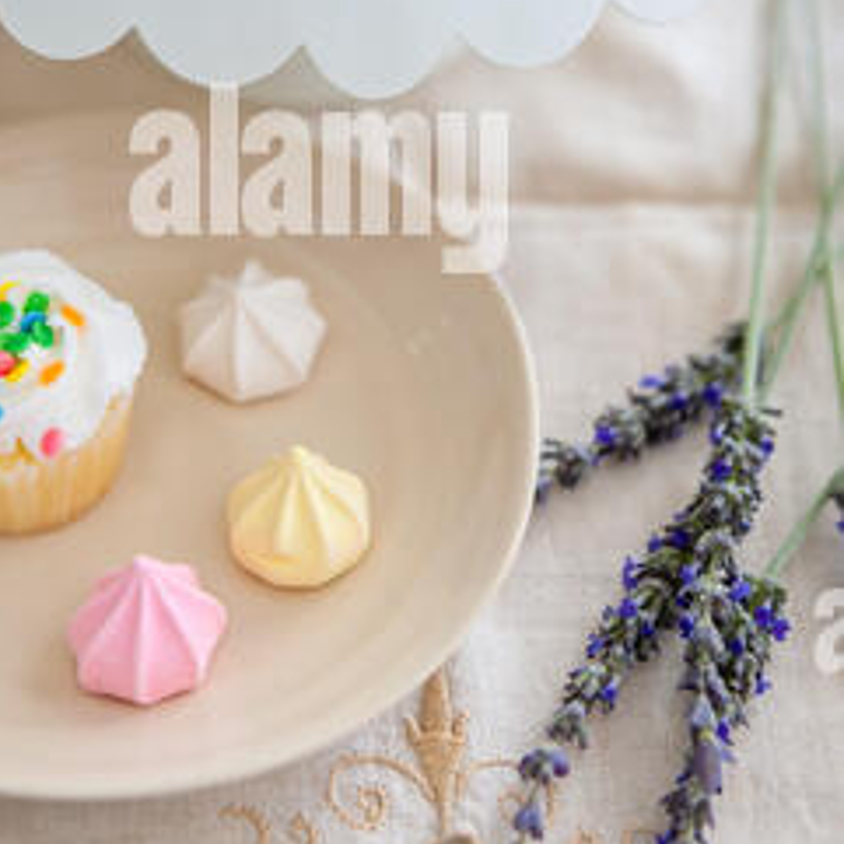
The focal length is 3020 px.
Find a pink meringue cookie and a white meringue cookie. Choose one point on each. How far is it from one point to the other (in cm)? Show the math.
Pink meringue cookie: at (145, 632), depth ≈ 59.1 cm
White meringue cookie: at (250, 334), depth ≈ 65.8 cm
Offset across the image ≈ 5.9 cm
Depth offset = 65.8 - 59.1 = 6.7 cm
Straight-line distance = sqrt(offset across the image^2 + depth offset^2) = sqrt(5.9^2 + 6.7^2) = 8.9 cm
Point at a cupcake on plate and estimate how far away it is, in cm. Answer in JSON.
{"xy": [15, 393], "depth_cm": 60.6}
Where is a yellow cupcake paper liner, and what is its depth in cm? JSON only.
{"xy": [8, 474], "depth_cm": 61.2}
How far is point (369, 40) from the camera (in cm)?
59.6
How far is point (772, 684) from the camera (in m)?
0.63
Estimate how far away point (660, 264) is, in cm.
71.1
